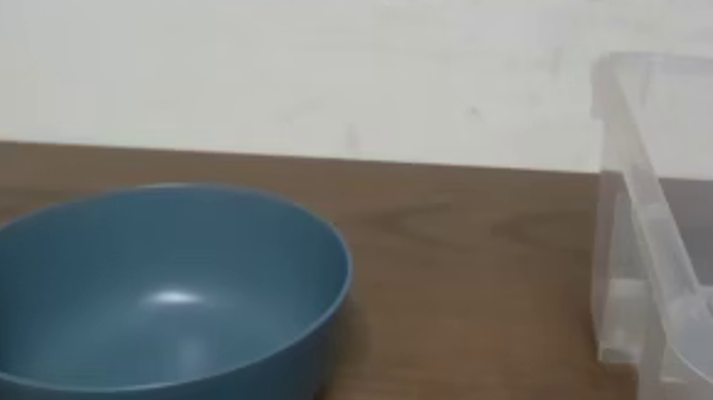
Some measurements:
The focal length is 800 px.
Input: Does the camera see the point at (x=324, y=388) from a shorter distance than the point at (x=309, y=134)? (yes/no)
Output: yes
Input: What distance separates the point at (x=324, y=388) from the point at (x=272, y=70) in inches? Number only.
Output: 11.4
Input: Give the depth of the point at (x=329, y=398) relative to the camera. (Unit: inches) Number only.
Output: 14.4
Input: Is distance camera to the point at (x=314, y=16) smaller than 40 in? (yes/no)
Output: yes
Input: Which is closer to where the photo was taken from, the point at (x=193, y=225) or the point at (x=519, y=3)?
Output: point at (x=193, y=225)
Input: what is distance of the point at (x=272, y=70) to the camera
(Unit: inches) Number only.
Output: 23.4
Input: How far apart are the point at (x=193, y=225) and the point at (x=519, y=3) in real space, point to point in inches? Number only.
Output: 10.9
